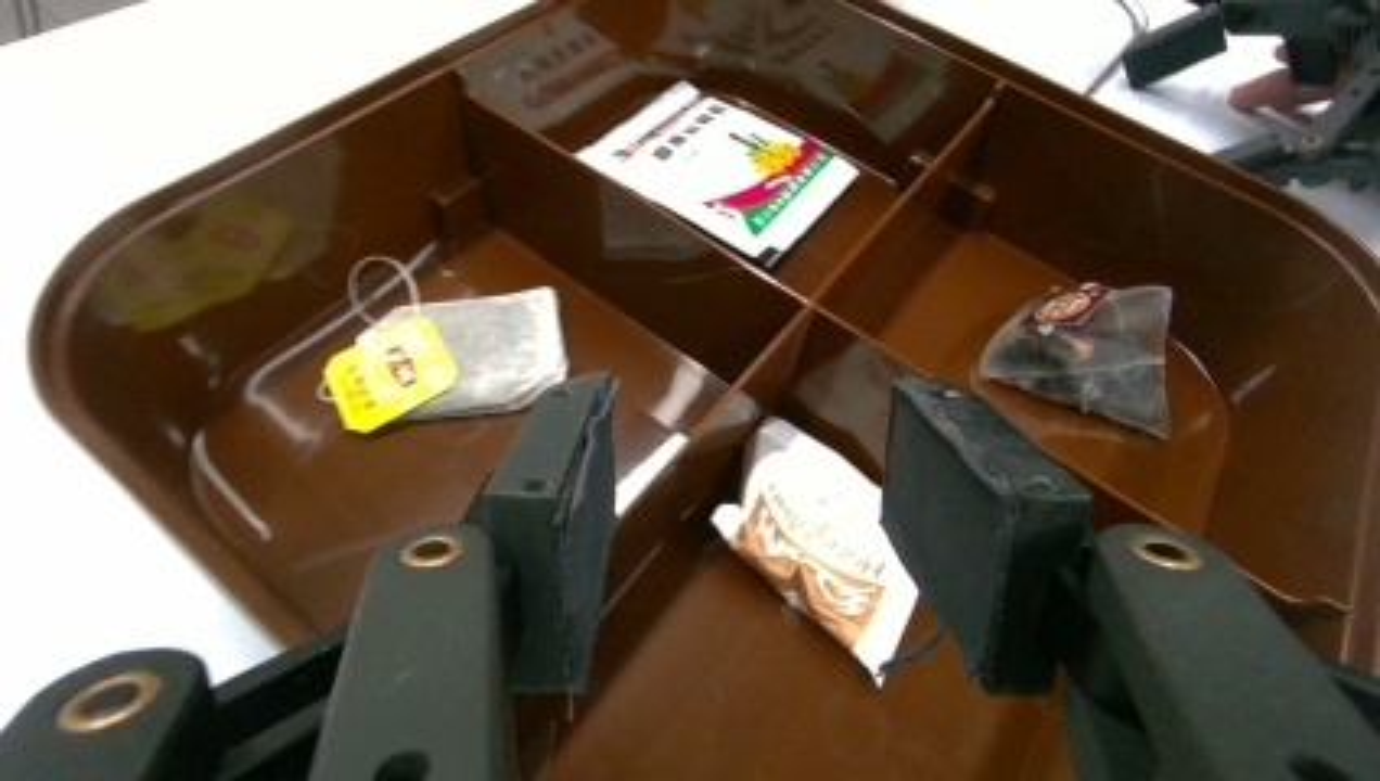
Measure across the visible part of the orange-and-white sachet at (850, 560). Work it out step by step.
Actual size ≈ 5.5 cm
Edge pixels: (747, 465), (909, 615)
Size in pixels = sqrt((909 - 747)^2 + (615 - 465)^2) = 221 px
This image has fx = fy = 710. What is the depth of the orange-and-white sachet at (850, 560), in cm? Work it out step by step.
Depth = focal length * actual size / size in pixels = 710 * 5.5 / 221 = 17.7 cm
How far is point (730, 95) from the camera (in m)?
0.291
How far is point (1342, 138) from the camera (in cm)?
26.2
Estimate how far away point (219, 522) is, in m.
0.174
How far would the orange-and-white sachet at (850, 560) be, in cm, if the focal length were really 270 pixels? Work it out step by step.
Depth = focal length * actual size / size in pixels = 270 * 5.5 / 221 = 6.7 cm
